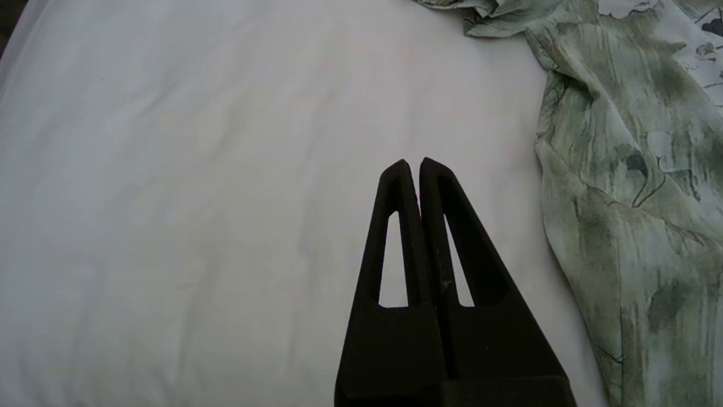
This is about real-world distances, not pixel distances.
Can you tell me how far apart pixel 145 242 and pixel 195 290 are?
0.168ft

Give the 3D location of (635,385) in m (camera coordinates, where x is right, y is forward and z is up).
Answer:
(0.143, 0.223, -0.094)

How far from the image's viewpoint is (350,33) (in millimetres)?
355

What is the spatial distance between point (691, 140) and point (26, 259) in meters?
0.430

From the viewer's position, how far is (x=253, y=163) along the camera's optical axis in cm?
31.0

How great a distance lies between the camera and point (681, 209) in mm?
249

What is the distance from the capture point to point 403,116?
0.314m

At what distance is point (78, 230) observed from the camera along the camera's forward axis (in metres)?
0.301

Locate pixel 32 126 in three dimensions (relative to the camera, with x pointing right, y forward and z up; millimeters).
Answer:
(-252, 341, 59)

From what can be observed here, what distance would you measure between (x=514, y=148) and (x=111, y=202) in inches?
11.01

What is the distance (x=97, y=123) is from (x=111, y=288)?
0.134 m

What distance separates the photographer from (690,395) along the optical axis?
0.219 metres

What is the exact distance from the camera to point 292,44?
0.354 m

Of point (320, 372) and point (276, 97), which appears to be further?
point (276, 97)

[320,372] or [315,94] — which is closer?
[320,372]

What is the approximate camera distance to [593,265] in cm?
24.2

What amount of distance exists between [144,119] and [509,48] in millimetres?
286

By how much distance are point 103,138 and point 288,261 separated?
6.97 inches

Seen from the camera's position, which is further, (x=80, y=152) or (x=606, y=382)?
(x=80, y=152)

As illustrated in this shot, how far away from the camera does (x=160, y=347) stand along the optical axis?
0.265 metres

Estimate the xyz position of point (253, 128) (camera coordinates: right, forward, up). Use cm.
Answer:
(-7.9, 32.3, 5.5)
